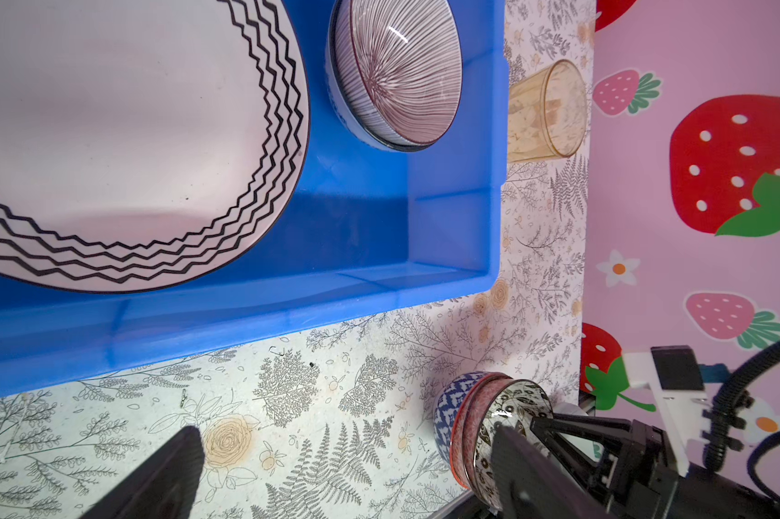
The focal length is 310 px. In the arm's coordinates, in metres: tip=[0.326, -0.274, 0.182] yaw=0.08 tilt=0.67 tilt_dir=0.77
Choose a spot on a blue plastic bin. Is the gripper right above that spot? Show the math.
Blue plastic bin: at (255, 313)
Going straight down, the gripper lands at: (231, 325)
Offset right in the image ≈ -0.006 m (measured parallel to the ground, though from here the point appears right of the landing spot)
Offset up in the image ≈ 0.026 m
Image right, in the arm's axes = (cos(yaw), sin(yaw)) = (cos(0.08), sin(0.08)) = (0.997, 0.080)
Image up, in the arm's axes = (-sin(yaw), cos(yaw)) = (-0.080, 0.997)
Move = offset right · image right + offset up · image up = -0.006 · (0.997, 0.080) + 0.026 · (-0.080, 0.997) = (-0.008, 0.025) m
Target = tip + move = (0.326, -0.274) + (-0.008, 0.025) = (0.318, -0.249) m
Length of the move = √((-0.008)² + 0.025²) = 0.026 m
Lined up (within 0.02 m)? 0.026 ≥ 0.02, so no
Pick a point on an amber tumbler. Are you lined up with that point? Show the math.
Amber tumbler: at (545, 108)
Going straight down, the gripper lands at: (231, 325)
Offset right in the image ≈ 0.255 m
Offset up in the image ≈ 0.173 m
Image right, in the arm's axes = (cos(yaw), sin(yaw)) = (cos(0.08), sin(0.08)) = (0.997, 0.080)
Image up, in the arm's axes = (-sin(yaw), cos(yaw)) = (-0.080, 0.997)
Move = offset right · image right + offset up · image up = 0.255 · (0.997, 0.080) + 0.173 · (-0.080, 0.997) = (0.240, 0.193) m
Target = tip + move = (0.326, -0.274) + (0.240, 0.193) = (0.566, -0.081) m
Length of the move = √(0.240² + 0.193²) = 0.308 m
Lined up (within 0.02 m)? 0.308 ≥ 0.02, so no
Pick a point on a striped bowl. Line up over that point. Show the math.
Striped bowl: at (397, 66)
Going straight down, the gripper lands at: (231, 325)
Offset right in the image ≈ 0.126 m
Offset up in the image ≈ 0.198 m
Image right, in the arm's axes = (cos(yaw), sin(yaw)) = (cos(0.08), sin(0.08)) = (0.997, 0.080)
Image up, in the arm's axes = (-sin(yaw), cos(yaw)) = (-0.080, 0.997)
Move = offset right · image right + offset up · image up = 0.126 · (0.997, 0.080) + 0.198 · (-0.080, 0.997) = (0.110, 0.207) m
Target = tip + move = (0.326, -0.274) + (0.110, 0.207) = (0.436, -0.067) m
Length of the move = √(0.110² + 0.207²) = 0.234 m
Lined up before moving (within 0.02 m)? 0.234 ≥ 0.02, so no
